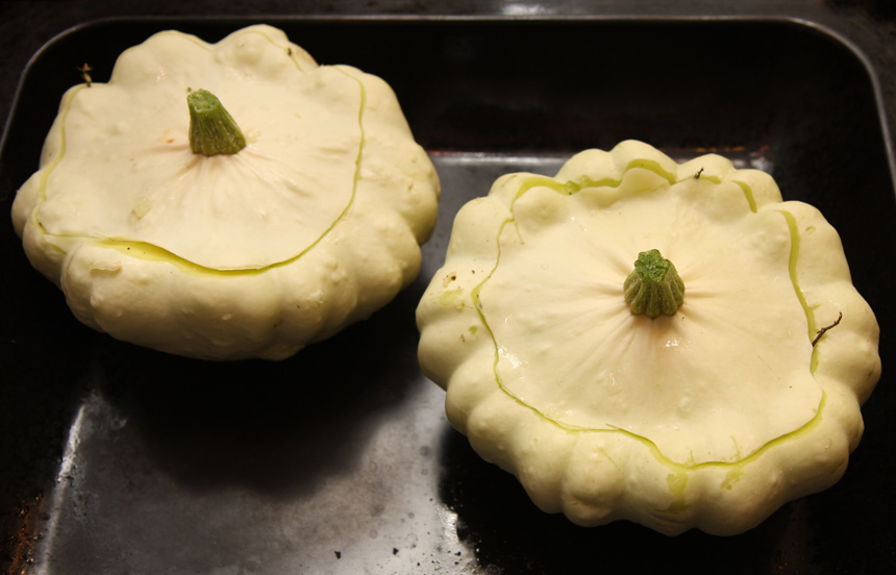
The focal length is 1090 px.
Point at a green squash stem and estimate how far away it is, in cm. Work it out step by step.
Location: (653, 286)
Edges: (649, 250), (657, 317)
Size in pixels = sqrt((657 - 649)**2 + (317 - 250)**2) = 67 px
Actual size ~ 2.2 cm
Distance = focal length * actual size / size in pixels = 1090 * 2.2 / 67 = 35.8 cm
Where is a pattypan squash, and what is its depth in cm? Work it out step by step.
Location: (651, 341)
Edges: (429, 284), (867, 394)
Size in pixels = sqrt((867 - 429)**2 + (394 - 284)**2) = 452 px
Actual size ~ 15.8 cm
Distance = focal length * actual size / size in pixels = 1090 * 15.8 / 452 = 38.1 cm
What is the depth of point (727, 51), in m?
0.487
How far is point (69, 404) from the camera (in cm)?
44.8
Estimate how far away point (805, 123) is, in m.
0.493
